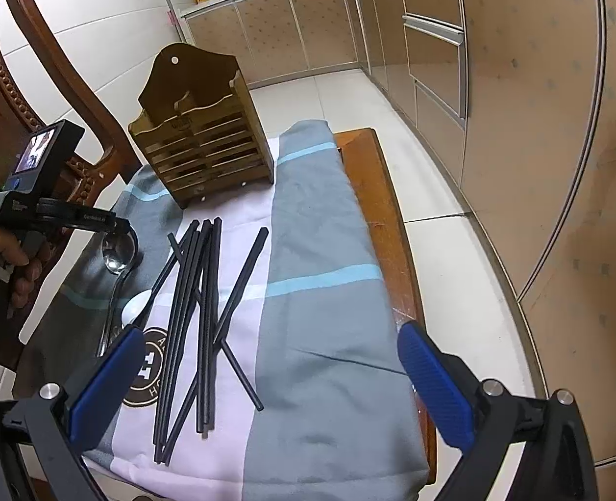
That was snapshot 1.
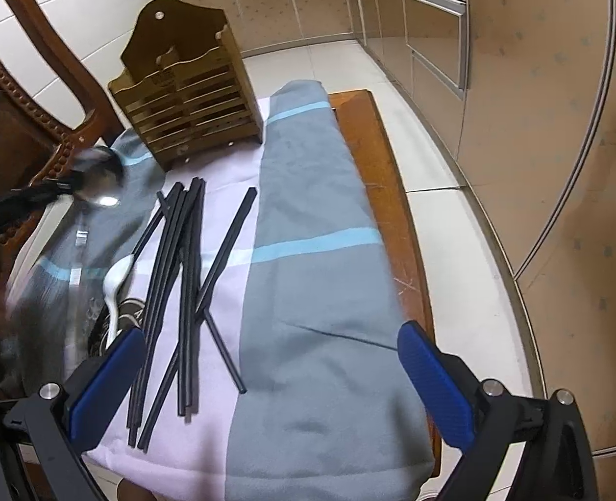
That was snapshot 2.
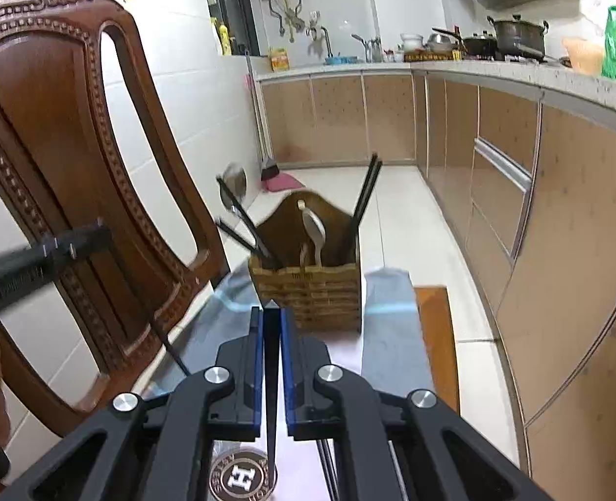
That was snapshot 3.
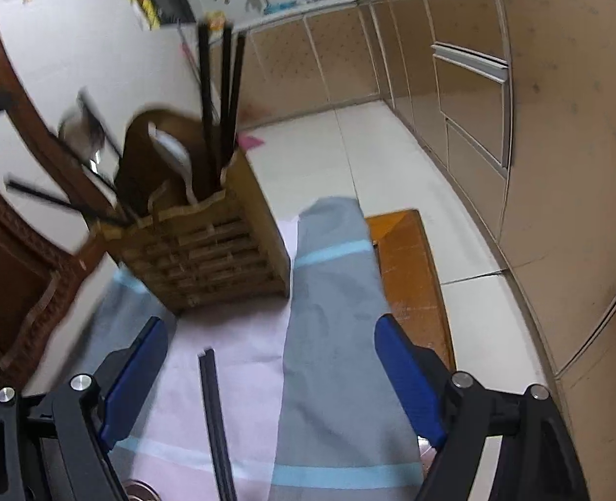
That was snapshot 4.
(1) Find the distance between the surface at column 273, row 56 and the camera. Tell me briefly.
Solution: It's about 173.8 centimetres away.
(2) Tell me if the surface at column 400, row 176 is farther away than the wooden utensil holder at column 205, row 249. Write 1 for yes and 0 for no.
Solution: 1
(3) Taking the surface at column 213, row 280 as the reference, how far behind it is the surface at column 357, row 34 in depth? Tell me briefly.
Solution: About 134.3 centimetres further away.
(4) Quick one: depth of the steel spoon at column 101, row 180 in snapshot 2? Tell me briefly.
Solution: 23.7 centimetres from the camera.
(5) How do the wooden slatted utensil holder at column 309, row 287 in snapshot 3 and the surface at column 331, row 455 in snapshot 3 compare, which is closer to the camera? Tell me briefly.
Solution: Going with the surface at column 331, row 455 in snapshot 3.
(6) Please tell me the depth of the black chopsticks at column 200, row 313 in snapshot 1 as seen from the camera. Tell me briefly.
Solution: Roughly 24.5 centimetres from the viewpoint.
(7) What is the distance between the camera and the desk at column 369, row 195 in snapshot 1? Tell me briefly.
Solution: It's roughly 32.3 centimetres from the lens.
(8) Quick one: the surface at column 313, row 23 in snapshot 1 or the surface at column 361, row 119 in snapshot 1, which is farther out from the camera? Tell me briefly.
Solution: The surface at column 313, row 23 in snapshot 1.
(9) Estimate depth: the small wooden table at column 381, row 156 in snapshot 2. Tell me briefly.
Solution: That's 28.8 centimetres.
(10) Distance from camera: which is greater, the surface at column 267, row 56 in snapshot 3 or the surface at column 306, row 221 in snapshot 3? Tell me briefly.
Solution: It's the surface at column 267, row 56 in snapshot 3.
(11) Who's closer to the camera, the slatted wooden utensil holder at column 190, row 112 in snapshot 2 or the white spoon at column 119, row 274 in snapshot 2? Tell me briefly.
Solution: It looks like the white spoon is nearer.
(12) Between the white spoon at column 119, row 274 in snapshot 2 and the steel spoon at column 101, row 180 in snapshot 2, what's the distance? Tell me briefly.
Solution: They're about 9.3 centimetres apart.
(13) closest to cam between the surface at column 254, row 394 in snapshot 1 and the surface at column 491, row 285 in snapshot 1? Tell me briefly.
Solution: The surface at column 254, row 394 in snapshot 1 is closer.
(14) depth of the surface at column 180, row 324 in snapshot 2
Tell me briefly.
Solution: I'd say 20.0 centimetres.
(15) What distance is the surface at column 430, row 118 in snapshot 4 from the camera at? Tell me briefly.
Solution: 103.5 centimetres or so.
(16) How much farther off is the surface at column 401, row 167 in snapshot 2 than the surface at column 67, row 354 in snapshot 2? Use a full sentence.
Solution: The surface at column 401, row 167 in snapshot 2 is farther by 70.0 centimetres.
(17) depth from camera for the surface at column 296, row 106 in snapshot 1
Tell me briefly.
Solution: Estimated at 164.8 centimetres.
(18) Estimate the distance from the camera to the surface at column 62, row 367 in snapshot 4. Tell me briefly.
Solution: Roughly 26.3 centimetres.
